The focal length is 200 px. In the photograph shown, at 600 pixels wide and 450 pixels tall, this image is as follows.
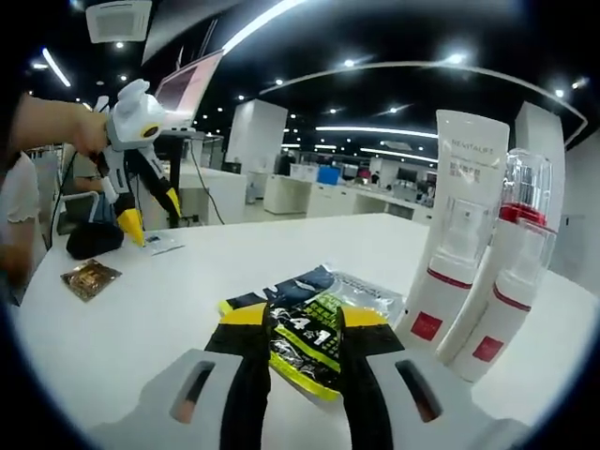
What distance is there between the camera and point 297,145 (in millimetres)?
5133

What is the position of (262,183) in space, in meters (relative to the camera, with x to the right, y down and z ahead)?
(-0.944, -0.869, 4.392)

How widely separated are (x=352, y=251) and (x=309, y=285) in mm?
167

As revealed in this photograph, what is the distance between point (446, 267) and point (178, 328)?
0.19 meters

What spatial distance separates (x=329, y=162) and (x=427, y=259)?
16.117ft

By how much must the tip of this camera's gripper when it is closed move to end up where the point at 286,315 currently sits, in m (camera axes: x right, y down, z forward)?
(-0.027, 0.028, 0.035)

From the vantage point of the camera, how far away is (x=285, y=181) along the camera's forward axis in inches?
138.25

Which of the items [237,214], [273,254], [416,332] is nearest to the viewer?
[416,332]

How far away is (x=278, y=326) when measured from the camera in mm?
147

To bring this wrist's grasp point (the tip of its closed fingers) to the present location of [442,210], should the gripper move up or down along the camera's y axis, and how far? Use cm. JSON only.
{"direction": "up", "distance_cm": 6.2}

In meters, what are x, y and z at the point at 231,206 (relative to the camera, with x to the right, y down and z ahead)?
(-0.738, -0.151, 1.927)

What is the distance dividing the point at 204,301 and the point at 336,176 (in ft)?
9.68

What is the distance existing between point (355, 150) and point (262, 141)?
2382mm

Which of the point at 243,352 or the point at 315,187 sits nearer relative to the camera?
the point at 243,352

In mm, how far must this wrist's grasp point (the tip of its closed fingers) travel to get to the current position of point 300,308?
56

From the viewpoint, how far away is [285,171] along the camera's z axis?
3.75m

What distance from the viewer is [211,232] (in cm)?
33.3

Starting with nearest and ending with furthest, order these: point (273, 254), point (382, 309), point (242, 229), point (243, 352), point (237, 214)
point (243, 352)
point (382, 309)
point (273, 254)
point (242, 229)
point (237, 214)

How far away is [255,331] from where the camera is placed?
0.265 feet

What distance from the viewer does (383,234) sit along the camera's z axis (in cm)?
53.4

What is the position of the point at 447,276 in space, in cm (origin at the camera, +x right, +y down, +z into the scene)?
(7.3, 2.8, 7.9)

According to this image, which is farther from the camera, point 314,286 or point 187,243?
point 187,243

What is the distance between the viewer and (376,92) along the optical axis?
9.705 ft

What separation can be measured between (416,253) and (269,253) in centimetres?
33.5

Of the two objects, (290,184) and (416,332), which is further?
(290,184)

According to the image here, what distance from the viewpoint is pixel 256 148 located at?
4.53 meters

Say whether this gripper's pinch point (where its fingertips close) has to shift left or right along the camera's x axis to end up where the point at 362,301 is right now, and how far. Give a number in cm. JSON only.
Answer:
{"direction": "right", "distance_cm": 5.3}
